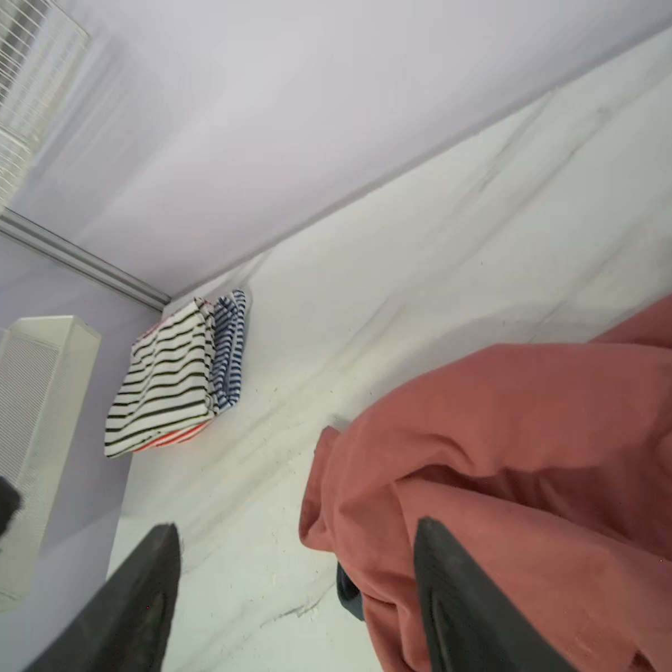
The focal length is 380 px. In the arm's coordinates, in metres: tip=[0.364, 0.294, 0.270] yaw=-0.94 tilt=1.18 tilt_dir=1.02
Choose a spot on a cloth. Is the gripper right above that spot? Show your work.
Cloth: pixel (577, 435)
Spot straight below the gripper: (512, 561)
Gap right in the picture ≈ 0.048 m
Gap up in the picture ≈ 0.063 m
Picture right, in the arm's axes = (cos(yaw), sin(yaw)) = (cos(-0.94), sin(-0.94)) = (0.590, -0.808)
Picture up, in the arm's axes = (-sin(yaw), cos(yaw)) = (0.808, 0.590)
Move = gap right · picture right + gap up · picture up = 0.048 · (0.590, -0.808) + 0.063 · (0.808, 0.590) = (0.079, -0.002) m
Target = tip + move = (0.364, 0.294) + (0.079, -0.002) = (0.443, 0.292) m
Distance to move = √(0.079² + (-0.002)²) = 0.079 m
Lined up (within 0.02 m)? 0.079 ≥ 0.02, so no
